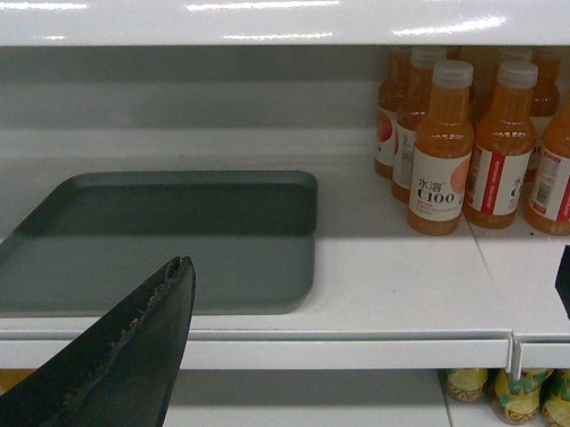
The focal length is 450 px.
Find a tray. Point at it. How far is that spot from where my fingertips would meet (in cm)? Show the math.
Where the fingertips would meet: at (370, 269), depth ~ 10.1 cm
Tray: at (245, 270), depth ~ 47.1 cm
Ahead = object depth - fingertip depth = 47.1 - 10.1 = 37.0 cm
Right of the fingertips ~ -9.7 cm
Down from the fingertips ~ 8.4 cm
Distance = sqrt(ahead**2 + right**2 + down**2) = sqrt(37.0**2 + (-9.7)**2 + 8.4**2) = 39.2 cm
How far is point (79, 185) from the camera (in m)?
0.621
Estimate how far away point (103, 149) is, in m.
0.693
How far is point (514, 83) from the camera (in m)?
0.463
